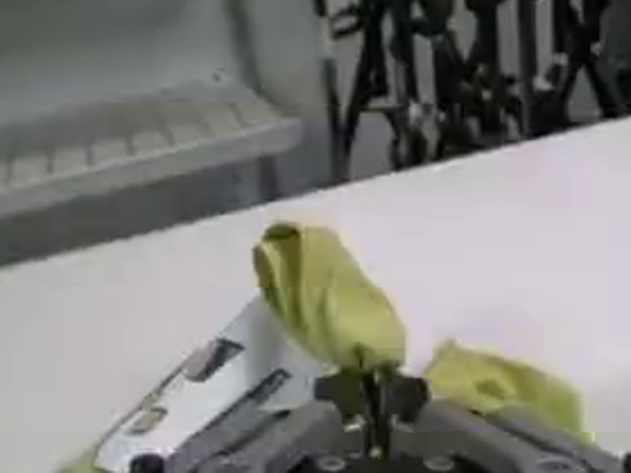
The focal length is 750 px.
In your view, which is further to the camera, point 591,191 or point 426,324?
point 591,191

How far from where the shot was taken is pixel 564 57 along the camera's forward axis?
1530mm

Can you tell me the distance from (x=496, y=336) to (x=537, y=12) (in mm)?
1224

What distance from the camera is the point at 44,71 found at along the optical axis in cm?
129.5

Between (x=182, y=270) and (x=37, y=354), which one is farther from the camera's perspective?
(x=182, y=270)

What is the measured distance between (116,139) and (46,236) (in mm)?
316

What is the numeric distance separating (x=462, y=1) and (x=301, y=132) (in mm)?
454

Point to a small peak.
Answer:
(329, 299)

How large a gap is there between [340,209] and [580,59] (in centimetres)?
106.2

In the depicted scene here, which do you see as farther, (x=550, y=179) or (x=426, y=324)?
(x=550, y=179)

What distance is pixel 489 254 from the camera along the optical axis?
1.636 ft

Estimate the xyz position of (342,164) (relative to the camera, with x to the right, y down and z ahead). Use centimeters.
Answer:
(3.8, -10.0, 102.6)

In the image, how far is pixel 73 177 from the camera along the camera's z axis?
100.7cm

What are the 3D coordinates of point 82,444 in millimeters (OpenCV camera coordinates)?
(-115, 103, 376)

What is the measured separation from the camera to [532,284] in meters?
0.456

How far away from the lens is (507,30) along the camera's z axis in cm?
136.0

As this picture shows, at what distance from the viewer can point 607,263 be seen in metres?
0.463

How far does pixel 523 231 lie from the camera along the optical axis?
20.62 inches
